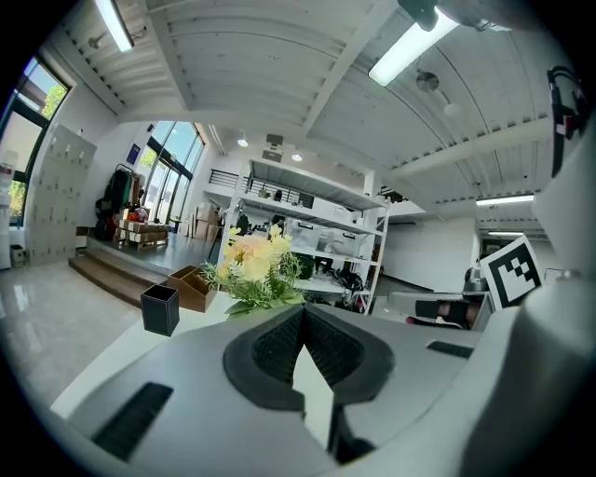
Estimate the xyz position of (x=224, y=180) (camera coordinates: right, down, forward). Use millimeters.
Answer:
(-3744, -2798, 6209)

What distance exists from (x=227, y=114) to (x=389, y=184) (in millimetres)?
3189

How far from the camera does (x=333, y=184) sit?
1564 mm

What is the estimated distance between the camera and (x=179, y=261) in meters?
1.97

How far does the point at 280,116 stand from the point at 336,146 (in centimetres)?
99.9

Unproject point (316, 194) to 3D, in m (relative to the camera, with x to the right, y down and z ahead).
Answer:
(0.233, -0.633, 2.036)

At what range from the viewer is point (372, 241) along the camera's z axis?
2166mm

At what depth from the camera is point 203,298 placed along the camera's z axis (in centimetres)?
43.0

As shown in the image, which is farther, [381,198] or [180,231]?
[180,231]

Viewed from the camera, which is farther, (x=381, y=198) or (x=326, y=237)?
(x=381, y=198)

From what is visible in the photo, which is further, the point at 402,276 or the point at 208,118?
the point at 402,276

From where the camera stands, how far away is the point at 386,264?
562.1 cm

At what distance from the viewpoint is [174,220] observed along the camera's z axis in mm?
4193

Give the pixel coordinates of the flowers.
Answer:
(254, 269)

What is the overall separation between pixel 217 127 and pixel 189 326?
22.754 feet

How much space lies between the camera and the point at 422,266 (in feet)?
13.48

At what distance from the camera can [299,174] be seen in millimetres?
1466

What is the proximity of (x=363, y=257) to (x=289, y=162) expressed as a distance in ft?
20.55
